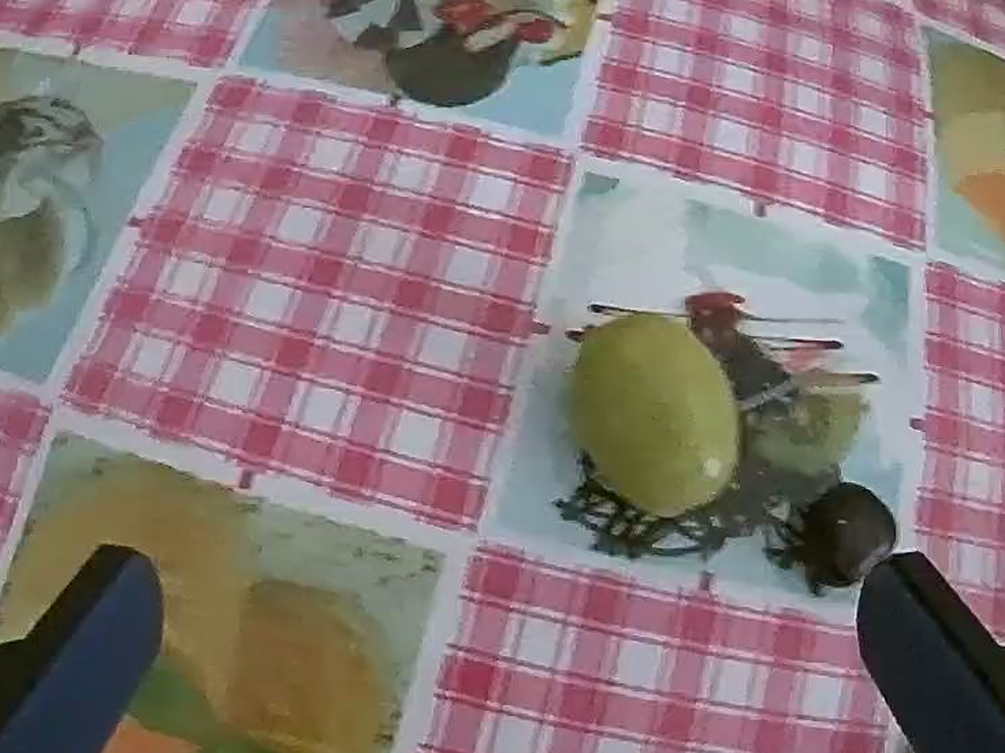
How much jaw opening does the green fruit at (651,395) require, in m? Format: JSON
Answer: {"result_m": 0.038}
